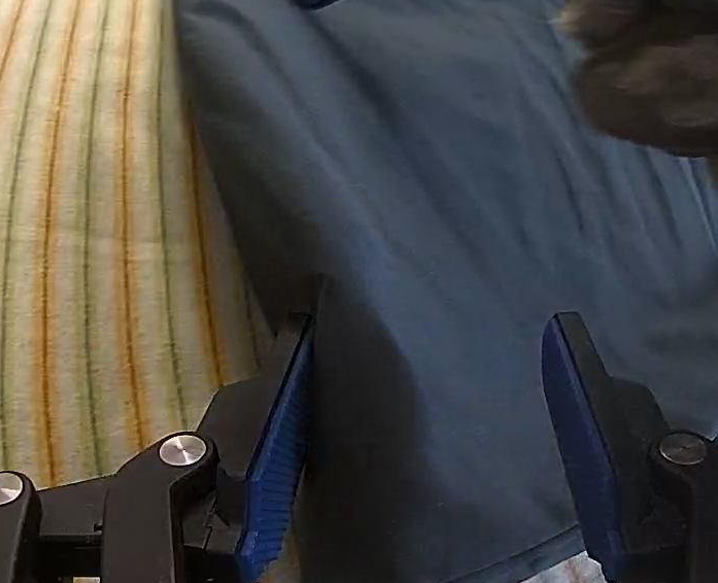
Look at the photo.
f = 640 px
how far apart point (640,26) and point (160,208)
A. 44 mm
B. 75 mm
C. 126 mm
C

Can you estimate how far point (144,156) is from point (243,117)?
A. 49 mm
B. 78 mm
C. 30 mm
C

Tell me the distance from the camera to point (144,156).
A. 44 mm
B. 86 mm
C. 169 mm
C

depth of point (265,194)
A. 160 mm
B. 244 mm
A

Find the distance between point (230,533) and point (211,12).
A. 103 mm
B. 157 mm
C. 239 mm
B

Say the depth of point (230,533).
A. 75 mm
B. 50 mm
C. 33 mm
D. 22 mm
A

Range to point (243,117)?
A. 250 mm
B. 375 mm
C. 562 mm
D. 167 mm
D

